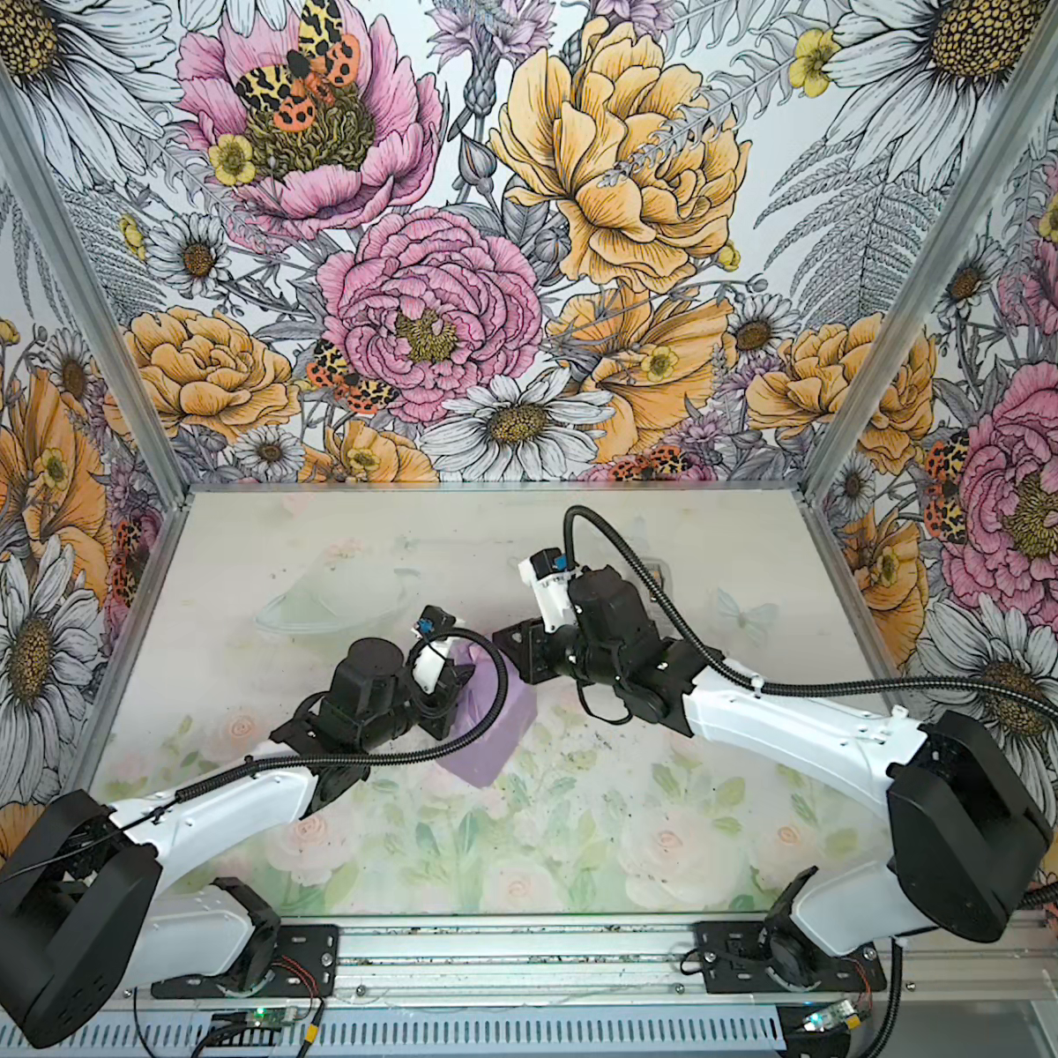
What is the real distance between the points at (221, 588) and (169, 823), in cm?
66.2
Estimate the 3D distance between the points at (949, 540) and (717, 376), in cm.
41.8
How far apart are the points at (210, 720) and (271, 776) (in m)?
0.423
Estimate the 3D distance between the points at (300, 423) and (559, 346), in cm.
46.8
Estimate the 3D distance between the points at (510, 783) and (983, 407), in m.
0.798
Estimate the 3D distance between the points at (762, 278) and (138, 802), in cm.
102.2
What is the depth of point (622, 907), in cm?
79.7
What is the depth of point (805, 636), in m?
1.046
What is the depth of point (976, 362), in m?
0.897
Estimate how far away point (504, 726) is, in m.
0.802
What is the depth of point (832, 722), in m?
0.511
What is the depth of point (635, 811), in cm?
86.7
